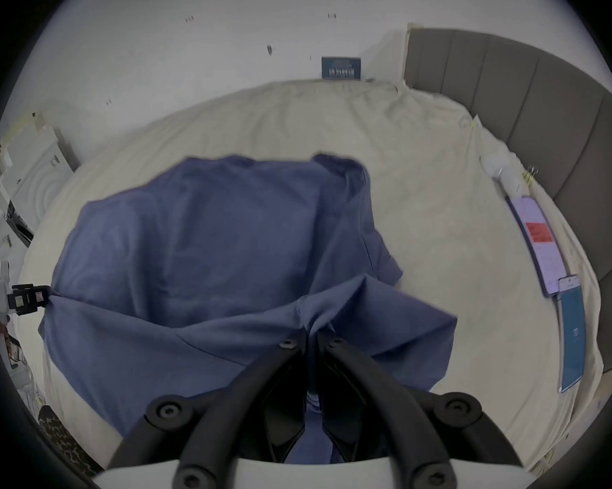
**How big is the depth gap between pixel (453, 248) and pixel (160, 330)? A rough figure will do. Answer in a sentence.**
The camera's distance to pixel (453, 248) is greater than its distance to pixel (160, 330) by 27 millimetres.

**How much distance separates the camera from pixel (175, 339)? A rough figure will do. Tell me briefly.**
In camera coordinates, pixel (175, 339) has a depth of 128 millimetres.

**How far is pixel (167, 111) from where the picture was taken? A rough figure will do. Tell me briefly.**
The camera is separated from pixel (167, 111) by 702 millimetres.

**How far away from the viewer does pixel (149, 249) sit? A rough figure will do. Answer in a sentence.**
As far as I can tell, pixel (149, 249) is 168 millimetres from the camera.

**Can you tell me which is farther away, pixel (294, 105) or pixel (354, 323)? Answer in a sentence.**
Of pixel (294, 105) and pixel (354, 323), the one sitting further away is pixel (294, 105).

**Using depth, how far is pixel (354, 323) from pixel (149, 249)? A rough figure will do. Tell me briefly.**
Going straight from pixel (354, 323) to pixel (149, 249) covers 209 millimetres.

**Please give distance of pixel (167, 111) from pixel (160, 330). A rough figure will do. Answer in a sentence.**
The real-world distance between pixel (167, 111) and pixel (160, 330) is approximately 1118 millimetres.

